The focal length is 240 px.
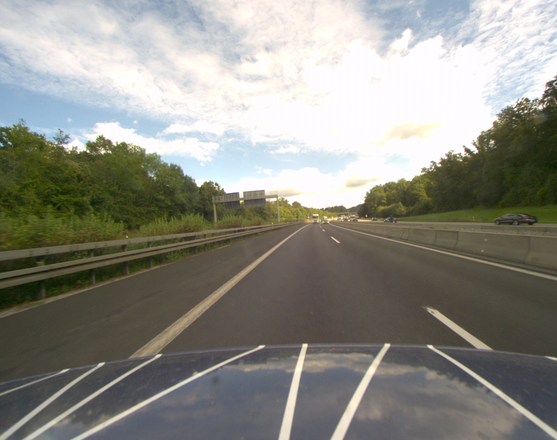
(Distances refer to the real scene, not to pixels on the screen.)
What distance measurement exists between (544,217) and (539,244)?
24.7m

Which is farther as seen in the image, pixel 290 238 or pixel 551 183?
pixel 551 183

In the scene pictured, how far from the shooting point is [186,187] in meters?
51.5

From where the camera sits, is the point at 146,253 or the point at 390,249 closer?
the point at 146,253

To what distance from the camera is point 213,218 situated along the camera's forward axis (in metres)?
68.1

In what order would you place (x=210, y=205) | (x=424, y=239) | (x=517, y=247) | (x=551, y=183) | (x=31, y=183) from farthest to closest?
(x=210, y=205), (x=551, y=183), (x=31, y=183), (x=424, y=239), (x=517, y=247)

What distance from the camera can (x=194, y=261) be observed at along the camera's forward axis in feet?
36.7

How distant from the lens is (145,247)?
1125cm

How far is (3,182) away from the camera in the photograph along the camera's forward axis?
84.0 ft

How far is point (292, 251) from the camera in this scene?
1305 centimetres

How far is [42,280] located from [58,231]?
5.74 feet

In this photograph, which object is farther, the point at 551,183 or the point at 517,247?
the point at 551,183

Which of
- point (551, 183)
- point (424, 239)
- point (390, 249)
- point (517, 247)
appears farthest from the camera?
point (551, 183)

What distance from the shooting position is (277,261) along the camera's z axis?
10.1 meters

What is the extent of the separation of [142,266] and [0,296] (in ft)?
16.4

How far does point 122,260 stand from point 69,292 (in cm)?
153

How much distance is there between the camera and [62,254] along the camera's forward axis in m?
6.90

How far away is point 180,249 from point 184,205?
43.7m

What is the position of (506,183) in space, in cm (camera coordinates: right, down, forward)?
(5259, -844, 5035)

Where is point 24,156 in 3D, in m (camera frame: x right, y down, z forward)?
(-24.82, -6.23, 27.24)

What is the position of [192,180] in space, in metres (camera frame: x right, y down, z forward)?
(-17.38, -8.15, 53.24)

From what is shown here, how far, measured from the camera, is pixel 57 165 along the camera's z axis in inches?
1172

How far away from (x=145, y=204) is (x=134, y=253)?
38518mm
